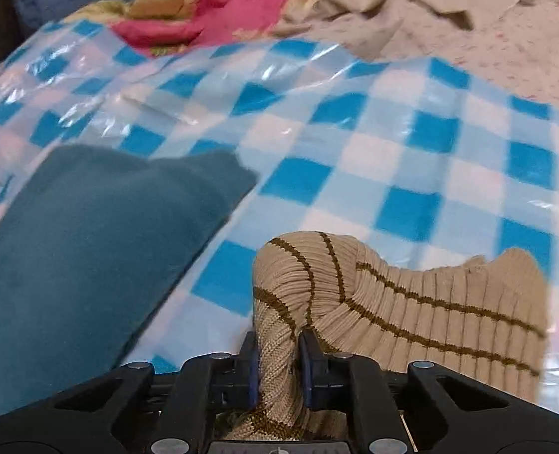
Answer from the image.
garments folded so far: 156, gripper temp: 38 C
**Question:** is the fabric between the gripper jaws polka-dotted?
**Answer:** No, it has dark stripes rather than polka dots.

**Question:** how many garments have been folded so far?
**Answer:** 156 garments have been folded so far.

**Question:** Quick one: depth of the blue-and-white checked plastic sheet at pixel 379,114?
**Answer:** about 38.8 cm

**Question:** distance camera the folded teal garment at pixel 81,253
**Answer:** about 24.9 cm

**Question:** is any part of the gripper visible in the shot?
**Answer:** Yes, its black jaws show along the bottom edge.

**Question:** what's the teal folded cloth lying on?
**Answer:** It's lying on the blue-and-white checked sheet.

